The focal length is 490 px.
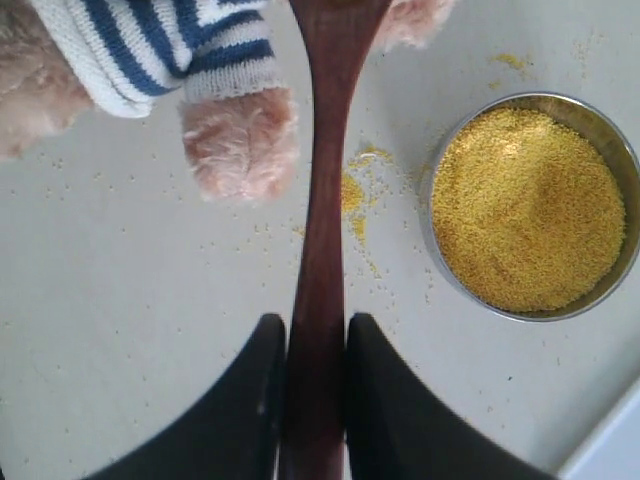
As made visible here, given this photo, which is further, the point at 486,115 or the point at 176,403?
the point at 176,403

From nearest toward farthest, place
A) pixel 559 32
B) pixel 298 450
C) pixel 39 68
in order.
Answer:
1. pixel 298 450
2. pixel 39 68
3. pixel 559 32

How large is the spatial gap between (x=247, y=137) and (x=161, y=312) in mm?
190

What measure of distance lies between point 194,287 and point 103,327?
0.214 feet

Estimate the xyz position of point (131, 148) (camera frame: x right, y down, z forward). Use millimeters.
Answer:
(-127, -48, 337)

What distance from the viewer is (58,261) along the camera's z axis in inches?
13.08

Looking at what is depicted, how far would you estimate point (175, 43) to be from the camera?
0.199 metres

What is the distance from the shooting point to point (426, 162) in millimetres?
361

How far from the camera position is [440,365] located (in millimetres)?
364

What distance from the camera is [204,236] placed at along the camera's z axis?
0.343 meters

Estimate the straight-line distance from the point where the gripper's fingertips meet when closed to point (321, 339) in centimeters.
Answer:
2.2

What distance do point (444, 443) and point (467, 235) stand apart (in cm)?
25.7

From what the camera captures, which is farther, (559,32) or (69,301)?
(559,32)

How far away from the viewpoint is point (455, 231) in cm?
31.1

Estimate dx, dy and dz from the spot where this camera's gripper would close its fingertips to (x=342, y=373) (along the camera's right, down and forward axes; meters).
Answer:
(0.006, 0.000, -0.019)

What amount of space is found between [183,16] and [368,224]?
204mm

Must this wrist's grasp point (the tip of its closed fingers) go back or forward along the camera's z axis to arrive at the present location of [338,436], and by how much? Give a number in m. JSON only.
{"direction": "back", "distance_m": 0.023}

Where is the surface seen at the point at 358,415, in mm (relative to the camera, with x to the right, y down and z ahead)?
(8, 36, 92)

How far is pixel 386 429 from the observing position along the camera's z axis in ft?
0.234

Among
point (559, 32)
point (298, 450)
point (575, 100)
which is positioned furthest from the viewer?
point (559, 32)

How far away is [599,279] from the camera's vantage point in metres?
0.320

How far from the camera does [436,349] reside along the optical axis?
0.364 meters

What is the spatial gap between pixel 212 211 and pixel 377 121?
0.442 ft

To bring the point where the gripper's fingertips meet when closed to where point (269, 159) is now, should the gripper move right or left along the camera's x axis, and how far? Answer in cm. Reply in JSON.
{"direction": "left", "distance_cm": 1.9}

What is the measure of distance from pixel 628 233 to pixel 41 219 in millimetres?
382

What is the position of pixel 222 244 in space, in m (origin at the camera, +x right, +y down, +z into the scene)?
(-0.067, 0.018, 0.345)

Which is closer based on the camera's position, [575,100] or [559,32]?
[575,100]
